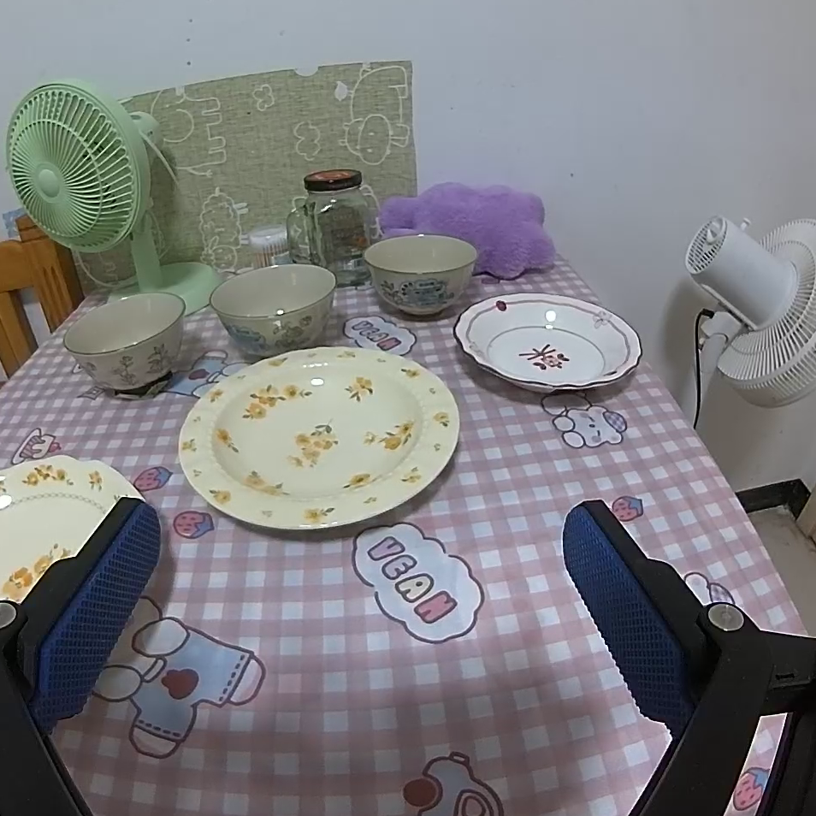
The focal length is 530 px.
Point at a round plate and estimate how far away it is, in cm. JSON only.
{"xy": [319, 438], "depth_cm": 41.0}
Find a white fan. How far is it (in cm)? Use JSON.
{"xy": [789, 292], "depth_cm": 53.5}
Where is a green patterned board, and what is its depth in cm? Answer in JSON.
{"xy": [243, 141], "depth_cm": 68.2}
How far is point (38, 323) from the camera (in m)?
0.821
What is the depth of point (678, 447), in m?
0.362
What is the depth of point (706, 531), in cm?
28.8
